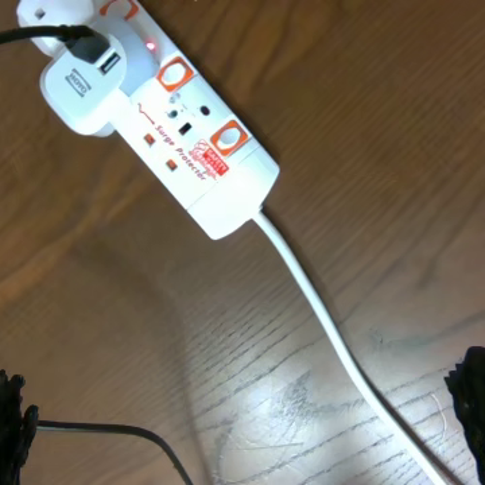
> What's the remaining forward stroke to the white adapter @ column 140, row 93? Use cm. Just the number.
21.9
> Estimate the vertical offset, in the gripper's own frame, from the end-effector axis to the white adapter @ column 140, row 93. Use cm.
4.1 up
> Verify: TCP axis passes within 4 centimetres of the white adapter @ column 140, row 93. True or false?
false
